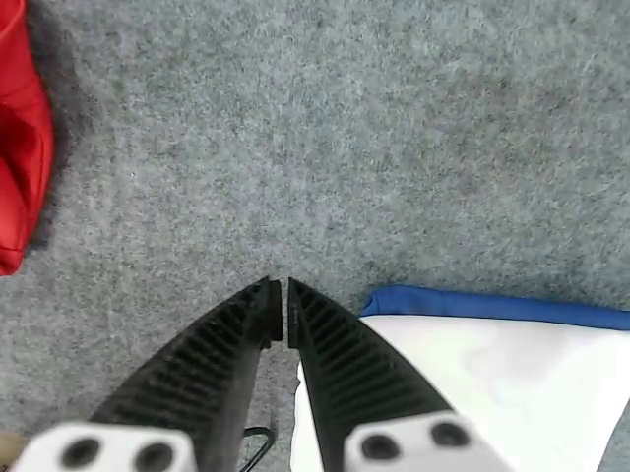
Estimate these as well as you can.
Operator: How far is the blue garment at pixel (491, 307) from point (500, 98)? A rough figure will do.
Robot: Approximately 4 in.
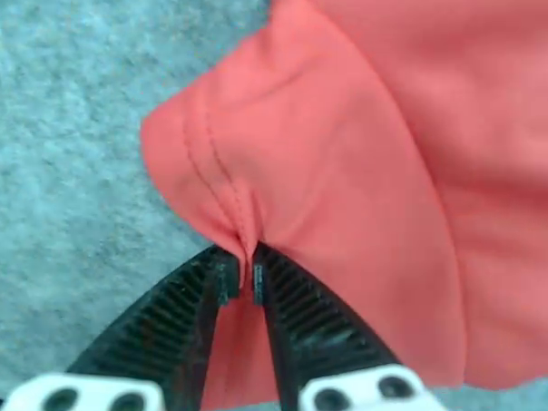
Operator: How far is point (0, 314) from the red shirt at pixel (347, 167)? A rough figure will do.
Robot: Approximately 5 in.
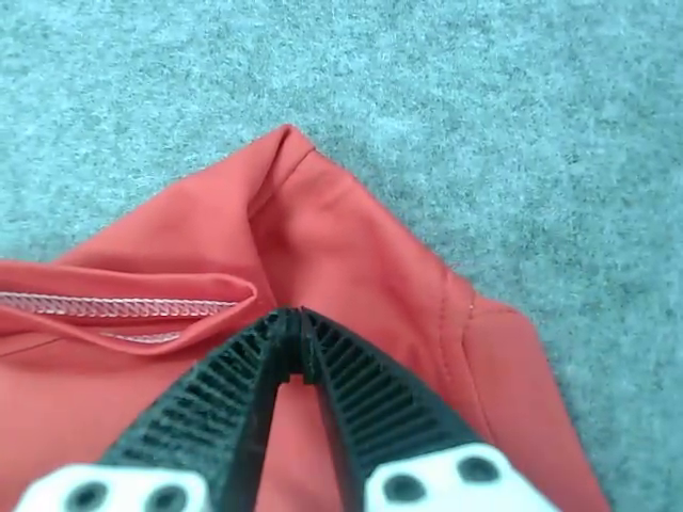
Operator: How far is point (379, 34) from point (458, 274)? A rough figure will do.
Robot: Approximately 3 in.
